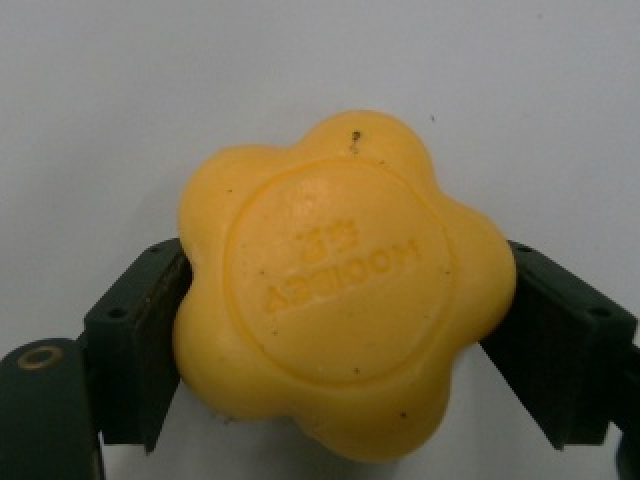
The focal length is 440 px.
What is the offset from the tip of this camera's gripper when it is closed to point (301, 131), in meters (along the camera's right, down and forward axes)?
(-0.006, -0.037, 0.003)

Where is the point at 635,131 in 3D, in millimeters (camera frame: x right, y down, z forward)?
(84, -29, 122)

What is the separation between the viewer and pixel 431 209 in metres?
0.07

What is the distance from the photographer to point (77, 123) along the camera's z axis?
0.11m

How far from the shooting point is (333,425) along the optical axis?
0.230 feet

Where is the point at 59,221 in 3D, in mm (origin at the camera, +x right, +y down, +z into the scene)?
(-68, -5, 108)

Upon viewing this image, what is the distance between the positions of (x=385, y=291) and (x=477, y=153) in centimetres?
6.6

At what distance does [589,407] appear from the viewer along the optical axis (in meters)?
0.07

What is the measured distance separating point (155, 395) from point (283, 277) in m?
0.03

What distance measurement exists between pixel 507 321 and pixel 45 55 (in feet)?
0.45

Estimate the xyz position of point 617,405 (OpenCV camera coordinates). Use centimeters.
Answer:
(4.7, 2.6, 7.2)

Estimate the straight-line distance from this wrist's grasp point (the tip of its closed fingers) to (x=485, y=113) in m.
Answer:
0.06

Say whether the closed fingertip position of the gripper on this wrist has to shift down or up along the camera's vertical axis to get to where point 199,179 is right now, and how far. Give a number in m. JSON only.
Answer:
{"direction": "up", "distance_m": 0.019}

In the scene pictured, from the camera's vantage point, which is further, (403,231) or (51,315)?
(51,315)

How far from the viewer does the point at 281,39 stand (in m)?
0.12

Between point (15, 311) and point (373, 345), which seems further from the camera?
point (15, 311)

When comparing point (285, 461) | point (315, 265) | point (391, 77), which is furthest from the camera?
point (391, 77)

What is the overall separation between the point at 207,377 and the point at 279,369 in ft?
0.04

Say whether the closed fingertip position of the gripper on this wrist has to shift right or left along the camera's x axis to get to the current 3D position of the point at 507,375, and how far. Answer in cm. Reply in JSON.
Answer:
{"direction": "right", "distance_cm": 3.5}

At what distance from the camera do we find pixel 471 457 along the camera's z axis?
11.3 cm

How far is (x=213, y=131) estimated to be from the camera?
0.12m

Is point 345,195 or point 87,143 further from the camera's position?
point 87,143

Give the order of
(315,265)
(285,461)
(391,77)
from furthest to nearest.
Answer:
1. (391,77)
2. (285,461)
3. (315,265)

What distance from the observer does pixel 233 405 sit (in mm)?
70

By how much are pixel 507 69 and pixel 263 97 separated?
0.07 metres

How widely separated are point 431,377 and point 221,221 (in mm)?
43

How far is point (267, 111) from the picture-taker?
0.385ft
